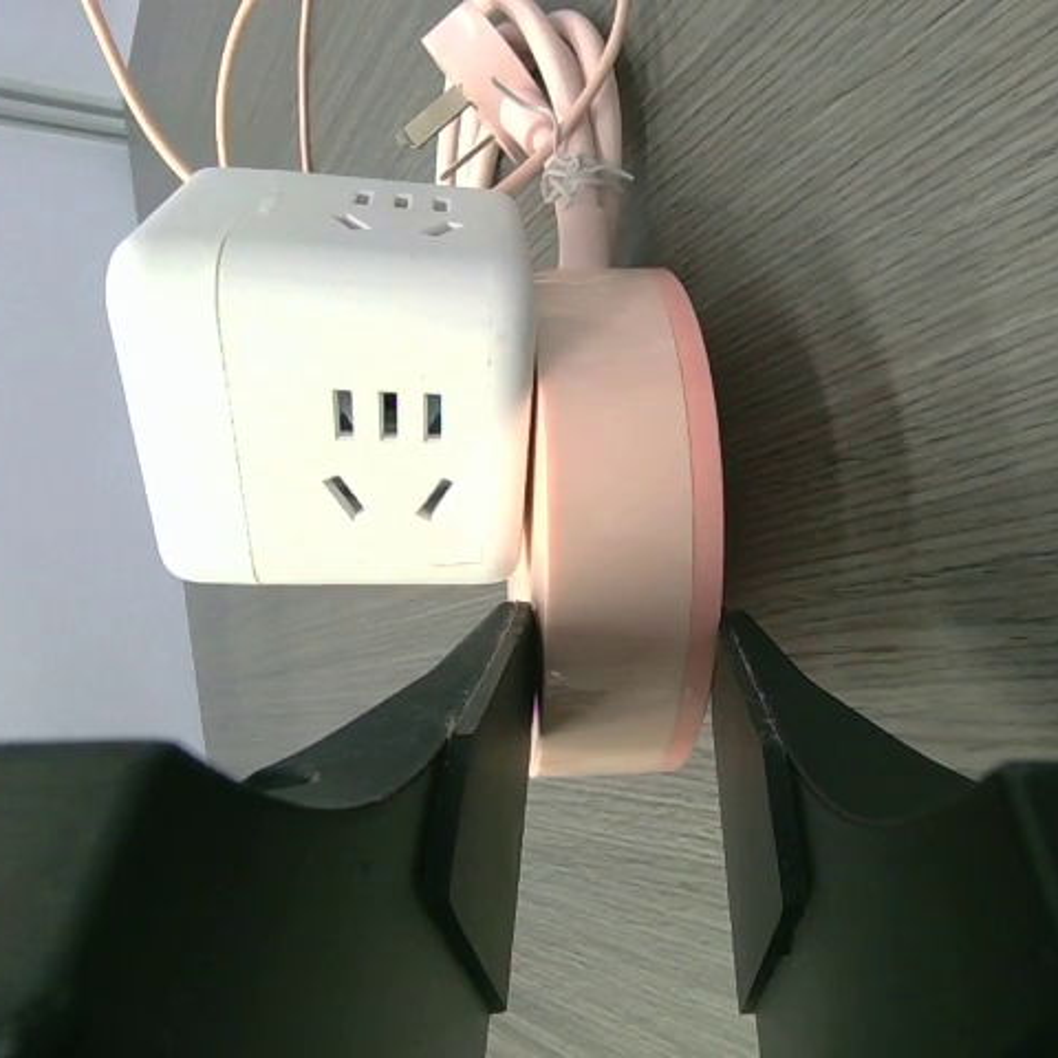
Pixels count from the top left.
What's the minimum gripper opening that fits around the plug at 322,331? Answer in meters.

0.055 meters

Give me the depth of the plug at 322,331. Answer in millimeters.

114 millimeters

